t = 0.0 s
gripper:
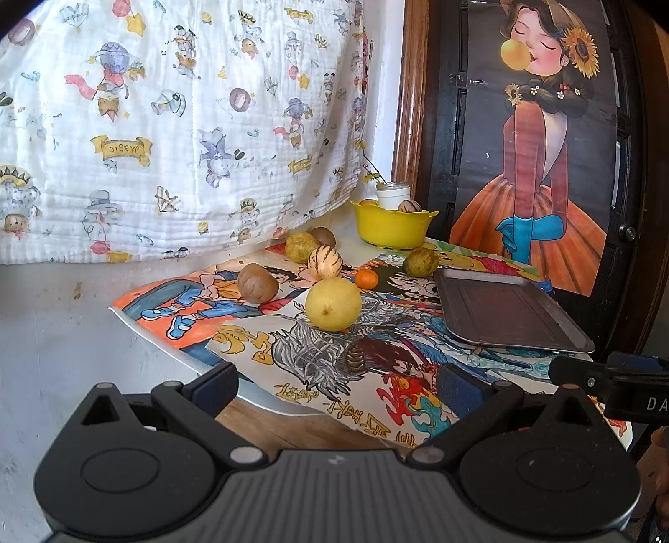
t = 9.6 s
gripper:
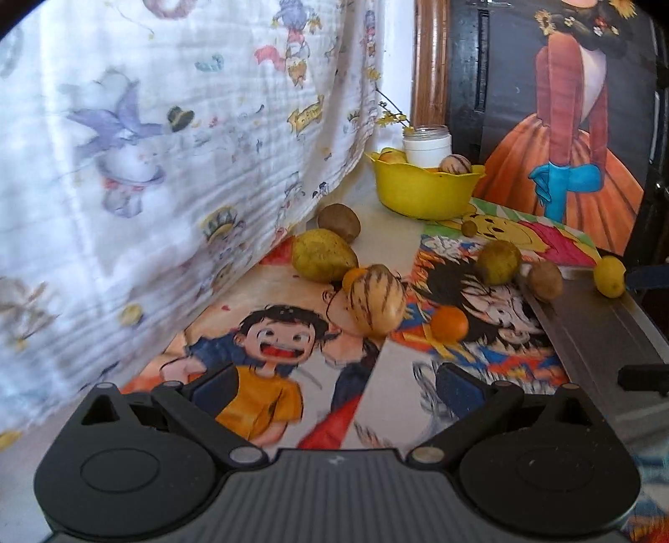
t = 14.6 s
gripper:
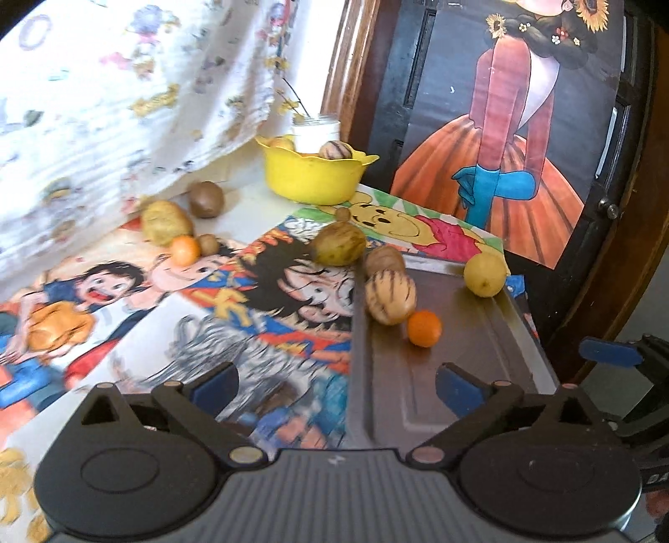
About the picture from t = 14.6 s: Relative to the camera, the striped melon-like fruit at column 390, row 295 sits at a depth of 27.0 centimetres.
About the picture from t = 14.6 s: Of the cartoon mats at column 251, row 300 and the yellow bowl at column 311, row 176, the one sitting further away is the yellow bowl.
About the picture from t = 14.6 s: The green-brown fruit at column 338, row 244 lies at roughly 34.0 centimetres from the camera.
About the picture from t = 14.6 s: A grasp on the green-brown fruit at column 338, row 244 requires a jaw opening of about 5.9 centimetres.
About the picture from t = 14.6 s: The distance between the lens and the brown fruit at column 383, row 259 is 32.7 centimetres.
